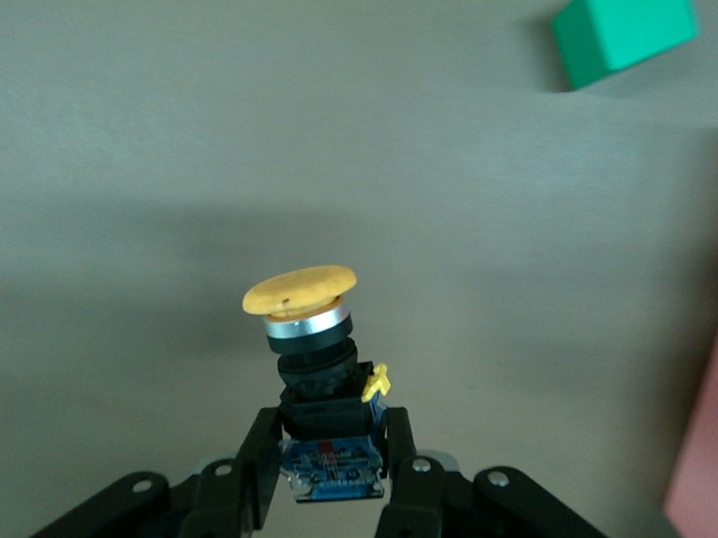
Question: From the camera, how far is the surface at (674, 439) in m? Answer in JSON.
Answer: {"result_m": 0.334}

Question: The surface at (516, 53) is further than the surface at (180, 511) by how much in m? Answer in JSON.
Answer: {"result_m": 0.182}

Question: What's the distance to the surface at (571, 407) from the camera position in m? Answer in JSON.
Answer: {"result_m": 0.333}

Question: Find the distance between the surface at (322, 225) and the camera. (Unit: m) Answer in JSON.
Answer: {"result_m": 0.315}

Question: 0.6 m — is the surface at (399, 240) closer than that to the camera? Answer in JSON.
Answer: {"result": true}

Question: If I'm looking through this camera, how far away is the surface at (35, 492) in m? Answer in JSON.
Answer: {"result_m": 0.366}

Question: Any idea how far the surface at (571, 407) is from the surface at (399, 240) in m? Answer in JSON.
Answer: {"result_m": 0.187}

